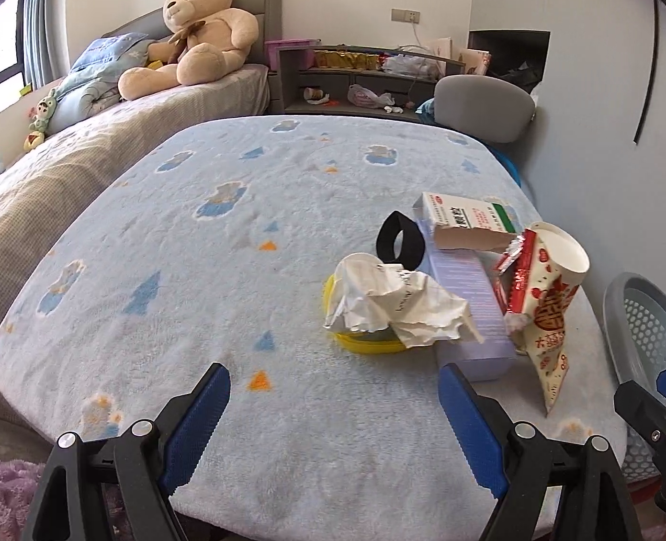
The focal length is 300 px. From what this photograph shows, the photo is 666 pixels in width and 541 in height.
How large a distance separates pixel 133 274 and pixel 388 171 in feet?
1.106

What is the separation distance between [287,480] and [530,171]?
1093mm

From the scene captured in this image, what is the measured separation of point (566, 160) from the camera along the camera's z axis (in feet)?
1.980

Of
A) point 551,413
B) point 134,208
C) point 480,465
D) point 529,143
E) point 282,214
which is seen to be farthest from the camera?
point 529,143

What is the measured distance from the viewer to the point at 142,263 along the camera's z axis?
0.826ft

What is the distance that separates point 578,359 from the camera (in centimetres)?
17.7

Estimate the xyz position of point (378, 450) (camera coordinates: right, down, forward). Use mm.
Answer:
(26, 100, 142)

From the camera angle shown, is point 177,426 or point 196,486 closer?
point 177,426

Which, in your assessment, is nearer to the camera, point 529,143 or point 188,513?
point 188,513

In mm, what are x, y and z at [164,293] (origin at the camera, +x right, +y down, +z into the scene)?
(-145, 17, 223)

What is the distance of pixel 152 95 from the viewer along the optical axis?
888 millimetres

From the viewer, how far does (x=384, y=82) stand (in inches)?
51.89

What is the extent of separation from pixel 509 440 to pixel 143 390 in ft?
0.685

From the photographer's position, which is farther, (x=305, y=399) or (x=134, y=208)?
(x=134, y=208)

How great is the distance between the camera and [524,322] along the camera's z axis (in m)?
0.128

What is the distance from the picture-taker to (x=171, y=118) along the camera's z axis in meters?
0.704

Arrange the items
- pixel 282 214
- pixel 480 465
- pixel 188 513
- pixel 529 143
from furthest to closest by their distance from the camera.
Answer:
1. pixel 529 143
2. pixel 282 214
3. pixel 188 513
4. pixel 480 465

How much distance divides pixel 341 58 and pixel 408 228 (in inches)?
65.99

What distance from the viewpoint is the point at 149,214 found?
0.316 m

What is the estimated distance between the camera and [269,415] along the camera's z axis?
15.6cm

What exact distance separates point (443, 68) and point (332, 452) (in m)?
1.678

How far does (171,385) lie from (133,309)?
0.089 metres

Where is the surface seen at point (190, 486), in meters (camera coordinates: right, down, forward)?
(-0.082, 0.120, 0.119)
